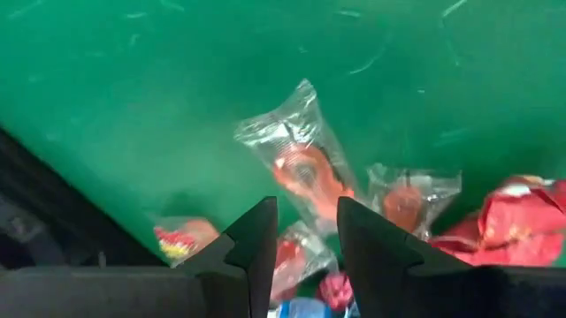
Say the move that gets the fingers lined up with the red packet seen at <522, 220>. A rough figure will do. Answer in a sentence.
The sideways and vertical offset from the gripper's axis to the red packet seen at <522, 220> is 9 centimeters right and 1 centimeter down.
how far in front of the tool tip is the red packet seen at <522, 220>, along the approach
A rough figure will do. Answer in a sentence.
The fingertips would draw even with the red packet seen at <522, 220> after a forward move of 1 centimeter.
